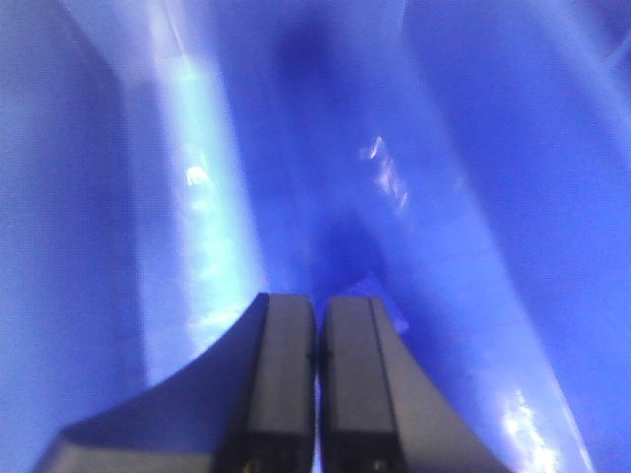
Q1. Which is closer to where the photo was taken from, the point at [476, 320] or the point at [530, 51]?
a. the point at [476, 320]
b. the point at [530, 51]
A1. b

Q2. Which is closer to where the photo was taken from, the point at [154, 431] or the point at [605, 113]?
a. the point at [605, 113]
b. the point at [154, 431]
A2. b

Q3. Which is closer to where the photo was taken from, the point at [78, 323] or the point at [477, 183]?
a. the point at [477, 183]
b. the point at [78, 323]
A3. b

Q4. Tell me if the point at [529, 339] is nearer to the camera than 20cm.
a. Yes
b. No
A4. b

